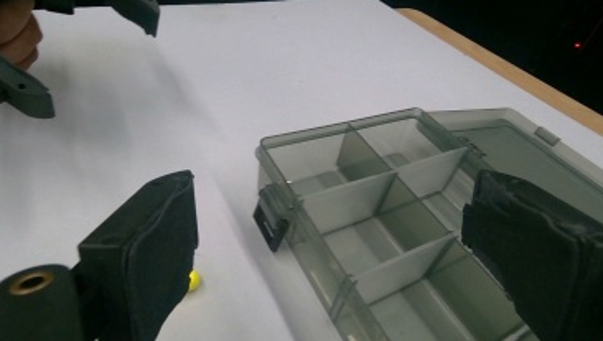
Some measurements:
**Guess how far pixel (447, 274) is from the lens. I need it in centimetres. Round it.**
That's 19 cm.

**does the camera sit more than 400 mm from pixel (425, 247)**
No.

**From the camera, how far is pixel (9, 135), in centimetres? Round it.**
Depth: 24 cm.

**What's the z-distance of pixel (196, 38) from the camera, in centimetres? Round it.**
Looks like 38 cm.

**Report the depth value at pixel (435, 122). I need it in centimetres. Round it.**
Maybe 25 cm.

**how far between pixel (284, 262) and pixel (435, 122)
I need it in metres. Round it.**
The distance is about 0.14 m.

